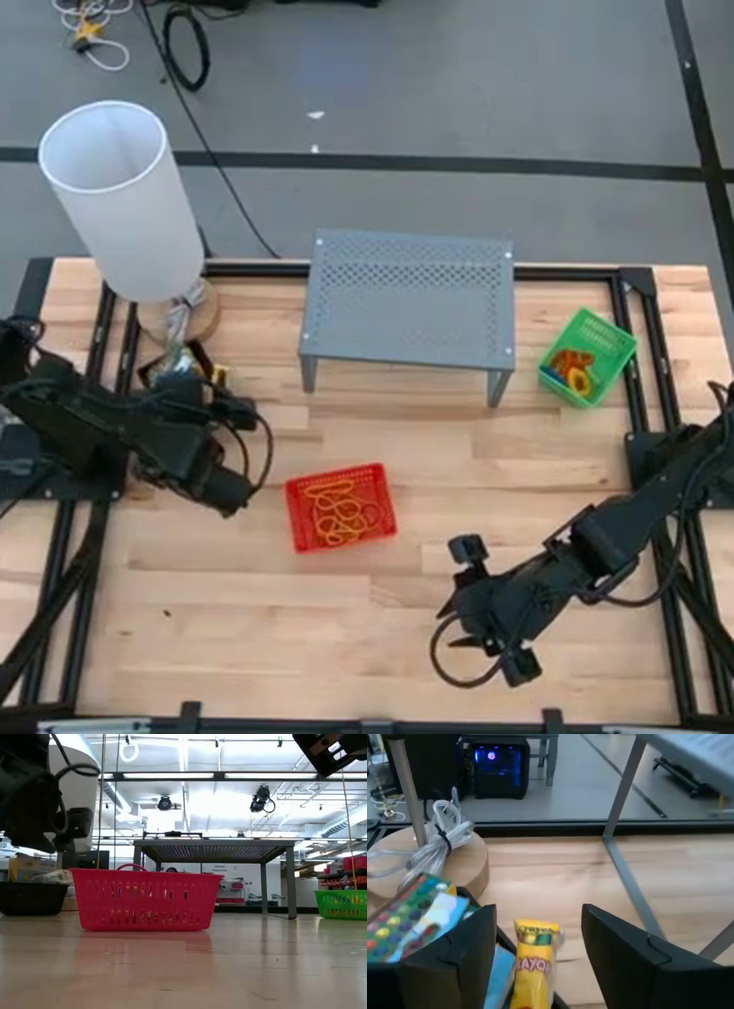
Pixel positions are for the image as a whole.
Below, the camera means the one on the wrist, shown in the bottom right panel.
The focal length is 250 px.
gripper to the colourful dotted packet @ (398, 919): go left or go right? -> Left.
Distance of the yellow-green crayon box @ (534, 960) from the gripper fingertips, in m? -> ~0.037 m.
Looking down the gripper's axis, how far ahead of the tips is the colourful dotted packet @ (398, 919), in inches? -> ~0.7 in.
